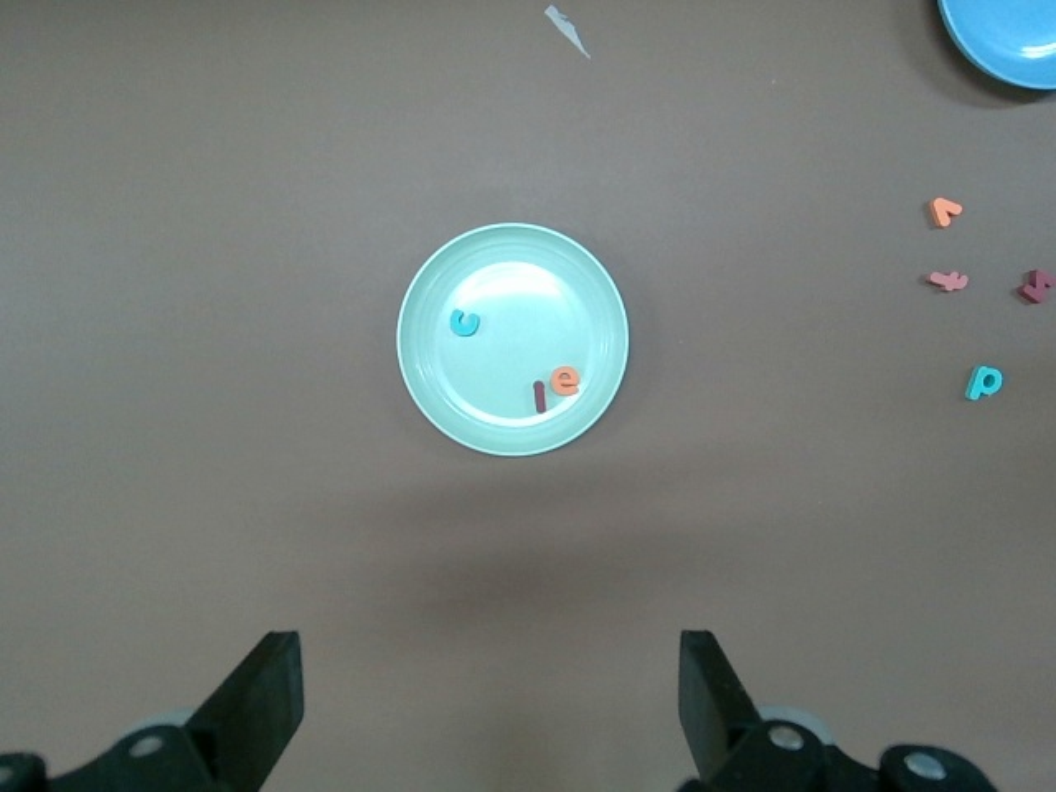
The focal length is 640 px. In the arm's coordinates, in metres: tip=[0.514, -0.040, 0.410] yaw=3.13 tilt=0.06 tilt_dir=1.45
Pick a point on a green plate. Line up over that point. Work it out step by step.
Green plate: at (512, 304)
Spot straight below the gripper: (524, 405)
Gap right in the picture ≈ -0.009 m
Gap up in the picture ≈ 0.089 m
Picture right, in the arm's axes = (cos(yaw), sin(yaw)) = (cos(3.13), sin(3.13)) = (-1.000, 0.012)
Picture up, in the arm's axes = (-sin(yaw), cos(yaw)) = (-0.012, -1.000)
Move = gap right · picture right + gap up · picture up = -0.009 · (-1.000, 0.012) + 0.089 · (-0.012, -1.000) = (0.008, -0.089) m
Goal = tip + move = (0.514, -0.040) + (0.008, -0.089) = (0.522, -0.129) m
Distance to move = √(0.008² + (-0.089)²) = 0.089 m
Lined up to begin with (within 0.02 m)? 0.089 ≥ 0.02, so no
